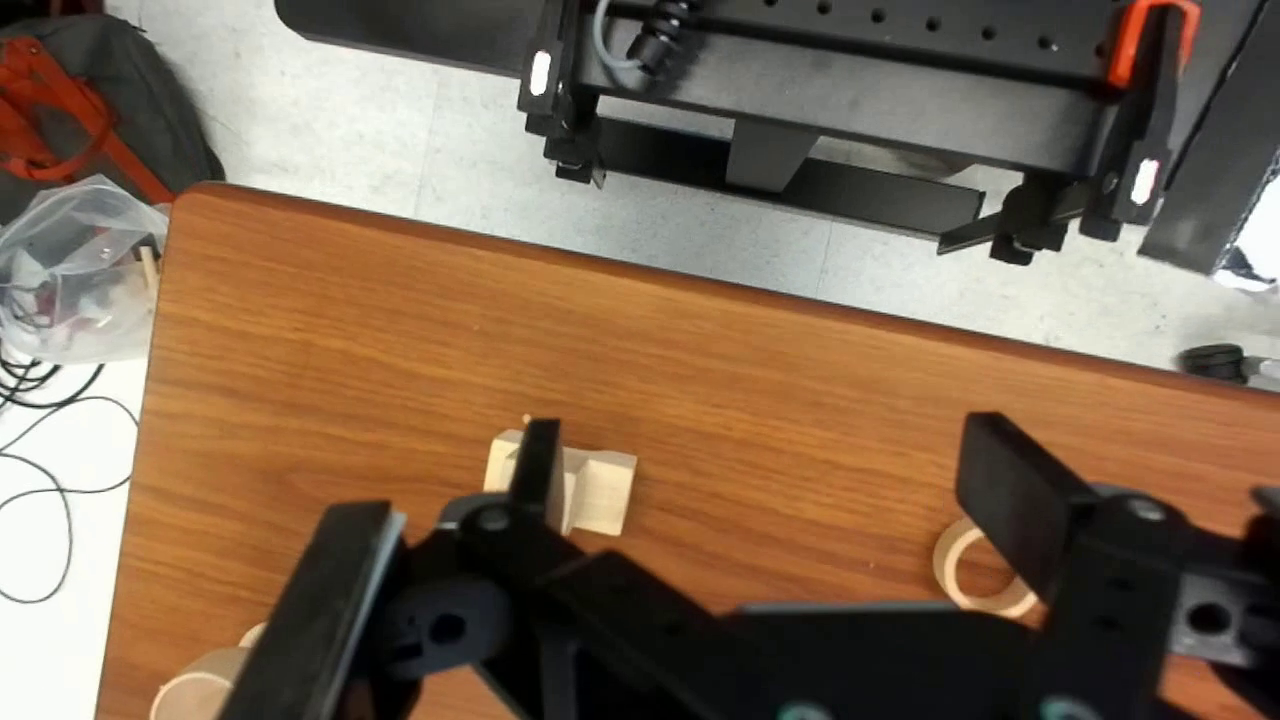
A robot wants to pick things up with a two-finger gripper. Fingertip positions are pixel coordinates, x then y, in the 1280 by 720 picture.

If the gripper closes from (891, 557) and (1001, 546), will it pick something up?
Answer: Yes

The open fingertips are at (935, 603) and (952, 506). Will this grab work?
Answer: Yes

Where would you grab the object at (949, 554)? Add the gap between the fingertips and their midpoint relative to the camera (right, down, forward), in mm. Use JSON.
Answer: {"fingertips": [[907, 549], [981, 561]], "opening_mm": 32, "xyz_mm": [135, 87, 325]}

